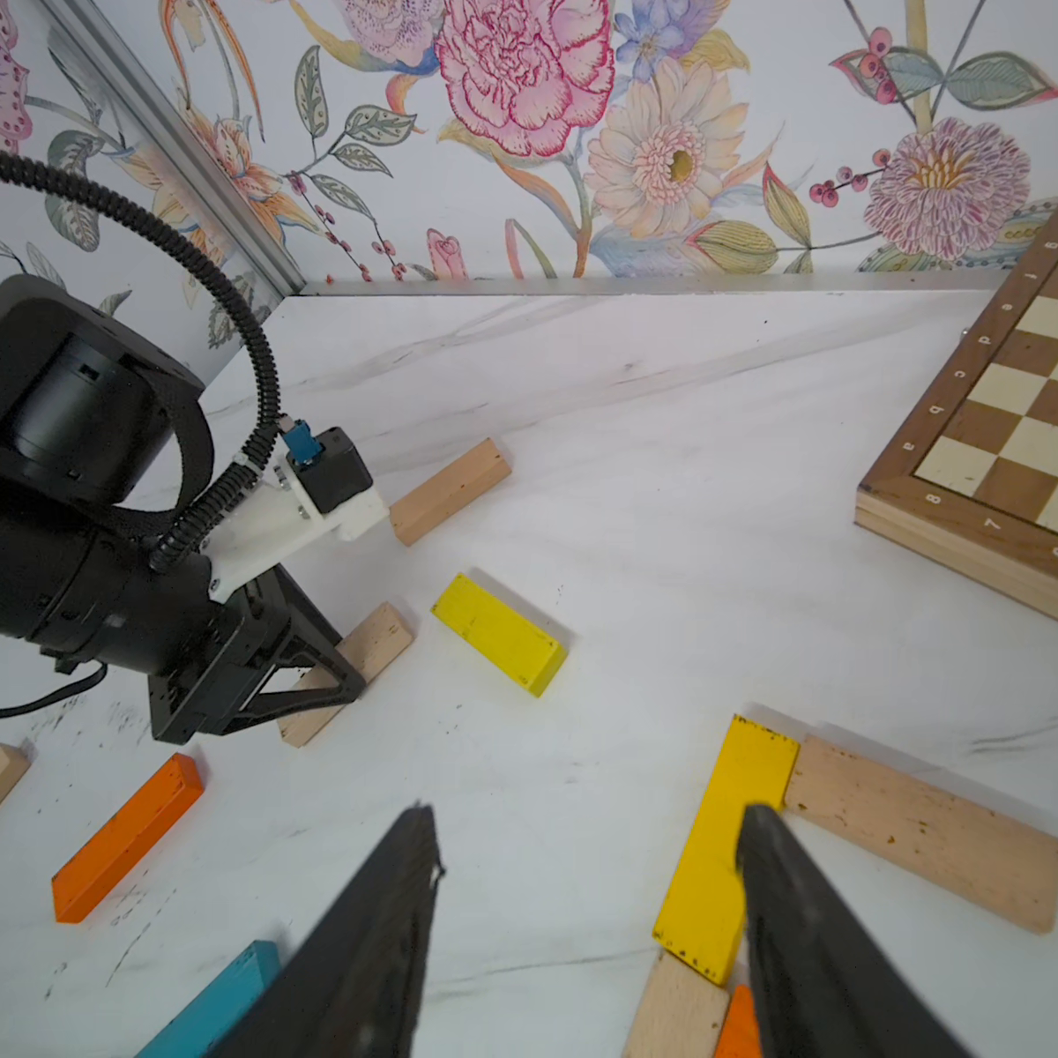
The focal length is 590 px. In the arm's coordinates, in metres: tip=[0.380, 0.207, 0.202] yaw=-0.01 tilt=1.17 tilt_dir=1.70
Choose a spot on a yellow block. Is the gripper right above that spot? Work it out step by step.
Yellow block: pixel (698, 927)
Where the gripper would land: (735, 951)
Gap right in the image ≈ -0.013 m
Gap up in the image ≈ 0.008 m
Image right, in the arm's axes = (cos(yaw), sin(yaw)) = (cos(-0.01), sin(-0.01)) = (1.000, -0.010)
Image up, in the arm's axes = (-sin(yaw), cos(yaw)) = (0.010, 1.000)
Move = gap right × image right + gap up × image up = -0.013 × (1.000, -0.010) + 0.008 × (0.010, 1.000) = (-0.013, 0.008) m
Goal = tip + move = (0.380, 0.207) + (-0.013, 0.008) = (0.367, 0.215) m
Length of the move = √((-0.013)² + 0.008²) = 0.015 m
Lined up (within 0.02 m)? 0.015 < 0.02, so yes
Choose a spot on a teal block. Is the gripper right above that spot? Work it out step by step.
Teal block: pixel (227, 997)
Where the gripper would land: (735, 951)
Gap right in the image ≈ -0.235 m
Gap up in the image ≈ -0.011 m
Image right, in the arm's axes = (cos(yaw), sin(yaw)) = (cos(-0.01), sin(-0.01)) = (1.000, -0.010)
Image up, in the arm's axes = (-sin(yaw), cos(yaw)) = (0.010, 1.000)
Move = gap right × image right + gap up × image up = -0.235 × (1.000, -0.010) + (-0.011) × (0.010, 1.000) = (-0.235, -0.009) m
Goal = tip + move = (0.380, 0.207) + (-0.235, -0.009) = (0.145, 0.198) m
Length of the move = √((-0.235)² + (-0.009)²) = 0.235 m
Lined up (within 0.02 m)? 0.235 ≥ 0.02, so no
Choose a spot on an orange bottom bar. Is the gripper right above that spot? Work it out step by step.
Orange bottom bar: pixel (122, 843)
Where the gripper would land: (735, 951)
Gap right in the image ≈ -0.343 m
Gap up in the image ≈ 0.055 m
Image right, in the arm's axes = (cos(yaw), sin(yaw)) = (cos(-0.01), sin(-0.01)) = (1.000, -0.010)
Image up, in the arm's axes = (-sin(yaw), cos(yaw)) = (0.010, 1.000)
Move = gap right × image right + gap up × image up = -0.343 × (1.000, -0.010) + 0.055 × (0.010, 1.000) = (-0.342, 0.058) m
Goal = tip + move = (0.380, 0.207) + (-0.342, 0.058) = (0.038, 0.265) m
Length of the move = √((-0.342)² + 0.058²) = 0.347 m
Lined up (within 0.02 m)? 0.347 ≥ 0.02, so no
